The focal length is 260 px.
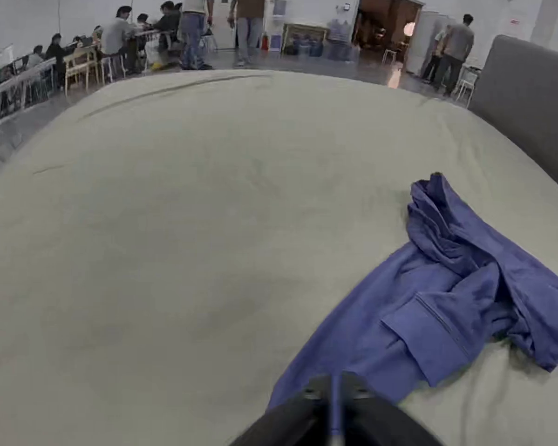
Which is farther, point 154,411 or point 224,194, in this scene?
point 224,194

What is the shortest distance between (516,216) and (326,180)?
0.421 m

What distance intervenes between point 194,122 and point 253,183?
0.314 metres

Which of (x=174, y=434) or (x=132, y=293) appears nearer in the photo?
(x=174, y=434)

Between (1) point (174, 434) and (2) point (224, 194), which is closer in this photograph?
(1) point (174, 434)

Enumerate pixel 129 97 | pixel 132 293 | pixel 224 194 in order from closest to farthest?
pixel 132 293, pixel 224 194, pixel 129 97

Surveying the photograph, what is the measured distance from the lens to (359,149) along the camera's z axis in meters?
0.532

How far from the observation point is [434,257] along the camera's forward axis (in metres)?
0.300

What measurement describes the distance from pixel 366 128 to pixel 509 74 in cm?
97.7

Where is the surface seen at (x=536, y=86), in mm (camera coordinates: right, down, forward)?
(1024, -645, 656)

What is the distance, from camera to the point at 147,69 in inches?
149.35

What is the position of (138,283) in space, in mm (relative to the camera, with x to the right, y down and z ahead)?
(-163, 63, 274)

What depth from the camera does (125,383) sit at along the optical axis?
0.193 m

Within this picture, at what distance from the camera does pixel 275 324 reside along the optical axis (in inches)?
9.59

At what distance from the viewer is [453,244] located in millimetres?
301

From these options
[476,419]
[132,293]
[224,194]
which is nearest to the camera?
[476,419]

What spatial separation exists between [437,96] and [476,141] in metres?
4.604

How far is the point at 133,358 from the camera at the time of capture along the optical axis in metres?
0.211

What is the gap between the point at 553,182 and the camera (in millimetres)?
599

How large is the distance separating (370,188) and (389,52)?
313.01 inches

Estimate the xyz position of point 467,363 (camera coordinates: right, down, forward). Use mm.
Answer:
(189, 142, 196)

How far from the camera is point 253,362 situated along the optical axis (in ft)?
0.706

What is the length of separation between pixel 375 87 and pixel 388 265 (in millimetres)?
1075
